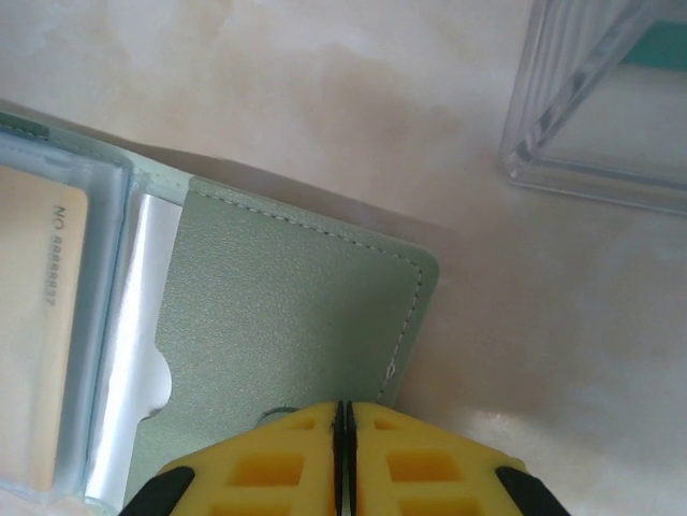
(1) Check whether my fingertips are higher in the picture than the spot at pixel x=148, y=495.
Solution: Yes.
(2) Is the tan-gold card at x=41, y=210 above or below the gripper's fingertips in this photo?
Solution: Above.
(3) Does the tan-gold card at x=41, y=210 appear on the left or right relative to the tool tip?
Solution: Left.
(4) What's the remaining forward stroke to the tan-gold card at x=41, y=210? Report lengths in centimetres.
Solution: 2.4 centimetres forward.
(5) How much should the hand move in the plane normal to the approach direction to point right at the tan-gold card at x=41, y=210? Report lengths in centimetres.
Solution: 7.0 centimetres left and 4.1 centimetres up.
